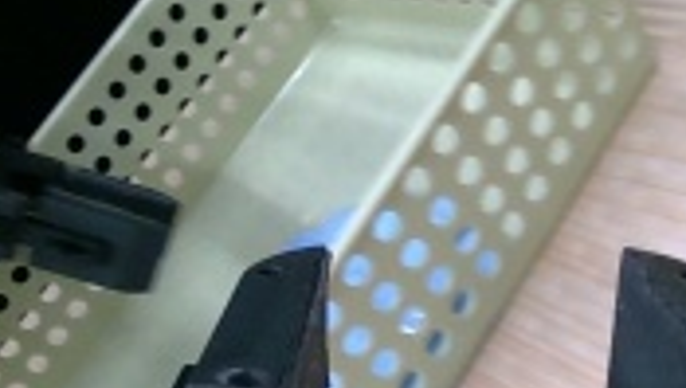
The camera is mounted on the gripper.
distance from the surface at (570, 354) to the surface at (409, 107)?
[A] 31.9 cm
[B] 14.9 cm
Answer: B
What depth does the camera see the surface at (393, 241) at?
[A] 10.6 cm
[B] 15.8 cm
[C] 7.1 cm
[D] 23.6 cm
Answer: D
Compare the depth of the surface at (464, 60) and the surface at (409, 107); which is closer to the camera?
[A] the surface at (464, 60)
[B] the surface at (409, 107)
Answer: A
